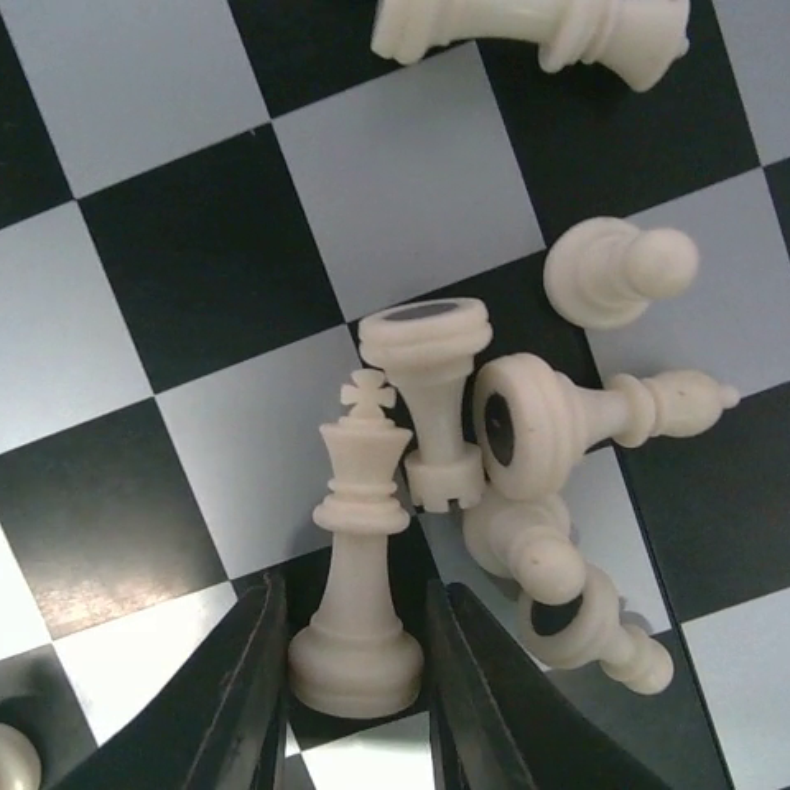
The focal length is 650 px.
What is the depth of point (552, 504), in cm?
9.0
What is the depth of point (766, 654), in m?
0.101
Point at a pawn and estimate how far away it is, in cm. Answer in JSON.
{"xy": [606, 267], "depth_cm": 8.5}
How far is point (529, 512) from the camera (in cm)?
8.9
